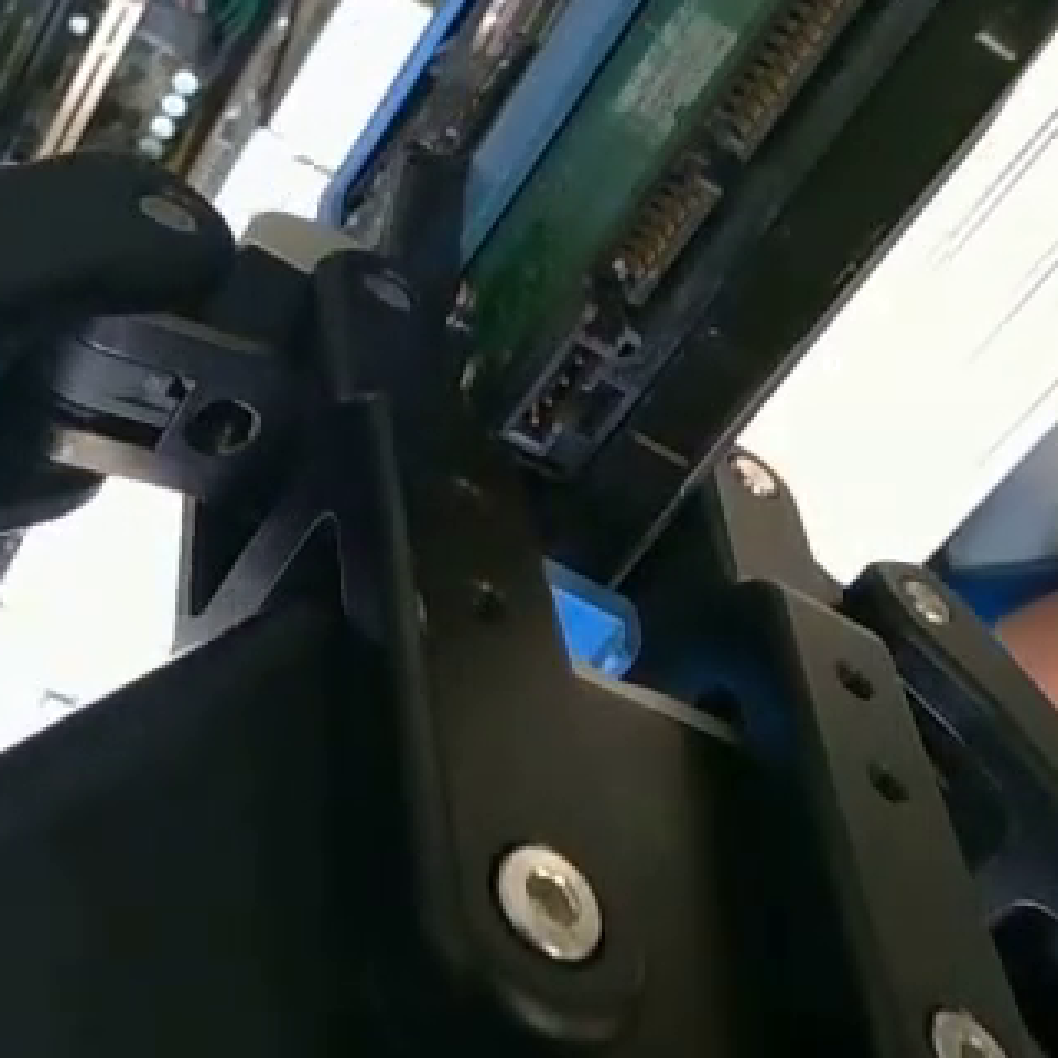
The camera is 42.5 cm above the table.
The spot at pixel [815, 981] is 38.6 cm above the table.
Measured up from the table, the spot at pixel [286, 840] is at 38.1 cm.
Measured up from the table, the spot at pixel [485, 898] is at 38.8 cm.
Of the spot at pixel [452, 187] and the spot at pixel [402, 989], the spot at pixel [452, 187] is lower.
